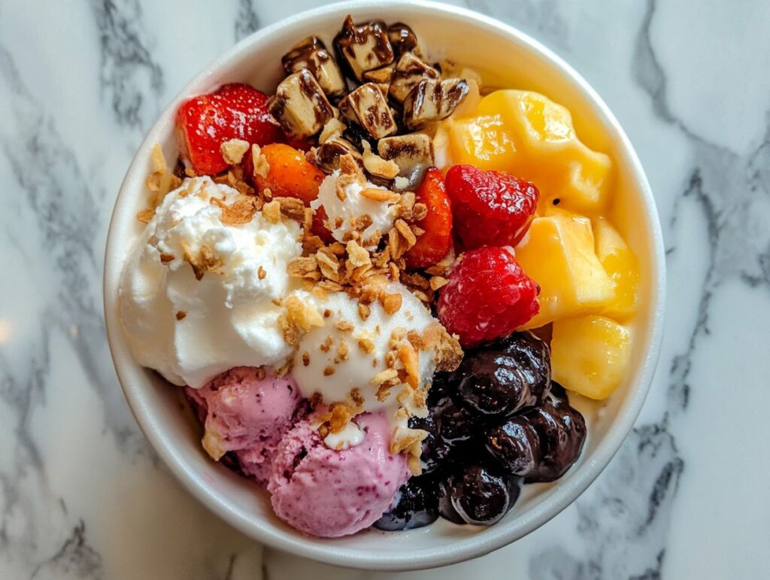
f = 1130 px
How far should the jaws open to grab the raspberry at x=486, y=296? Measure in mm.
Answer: 21 millimeters, roughly.
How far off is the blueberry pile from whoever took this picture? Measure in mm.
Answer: Its depth is about 270 millimeters.
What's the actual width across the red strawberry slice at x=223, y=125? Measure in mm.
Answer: The red strawberry slice at x=223, y=125: about 23 millimeters.
